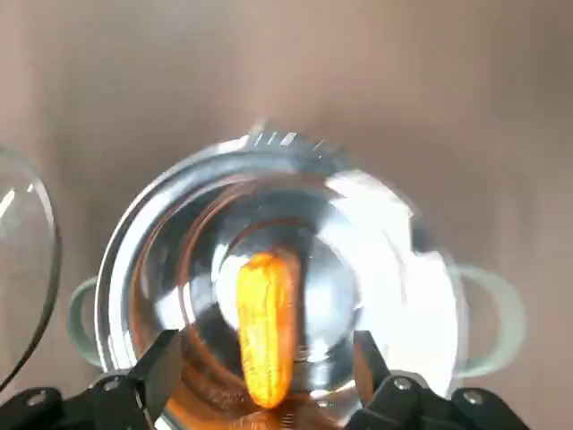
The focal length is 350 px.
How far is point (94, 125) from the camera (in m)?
0.379
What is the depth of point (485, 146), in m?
0.315
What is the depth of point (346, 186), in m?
0.236
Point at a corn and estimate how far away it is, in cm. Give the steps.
Pixel: (265, 328)
Edge pixels: (266, 252), (266, 408)
Apparent size = 408 - 252 = 156 px
Real size: about 12.7 cm
Distance from the camera = focal length * real size / apparent size = 350 * 12.7 / 156 = 28.5 cm
